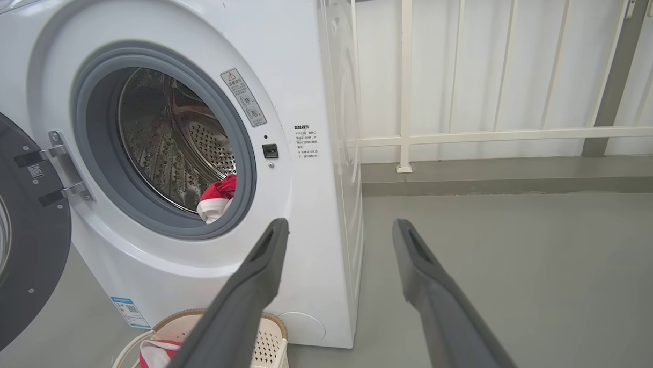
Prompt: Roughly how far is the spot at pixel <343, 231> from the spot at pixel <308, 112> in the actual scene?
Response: 8.2 in

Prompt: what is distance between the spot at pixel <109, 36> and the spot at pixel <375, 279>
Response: 30.7 in

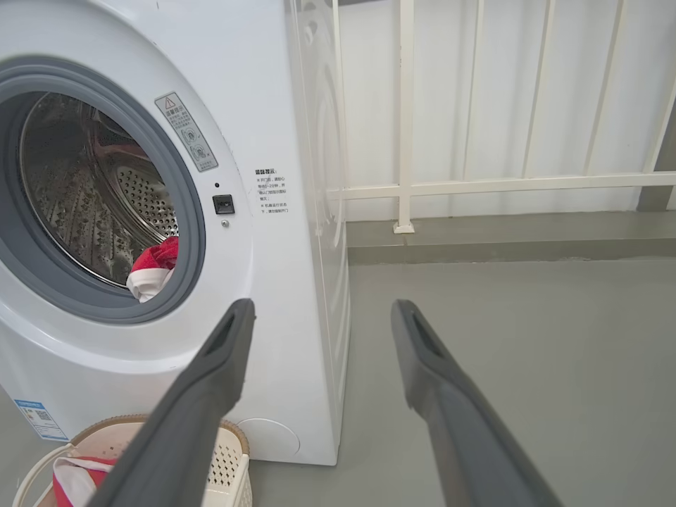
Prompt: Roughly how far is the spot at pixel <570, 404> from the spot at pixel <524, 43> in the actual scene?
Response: 42.1 in

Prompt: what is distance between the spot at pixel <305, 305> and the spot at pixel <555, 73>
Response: 47.9 in

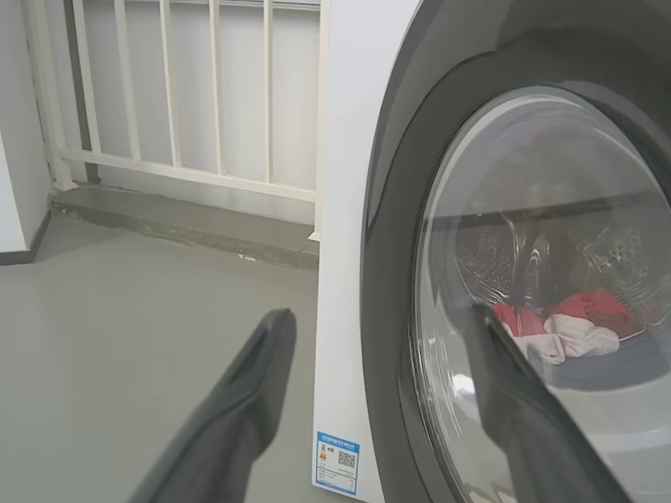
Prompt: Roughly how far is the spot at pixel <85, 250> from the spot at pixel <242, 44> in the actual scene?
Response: 35.6 in

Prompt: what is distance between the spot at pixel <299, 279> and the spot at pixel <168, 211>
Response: 24.5 in

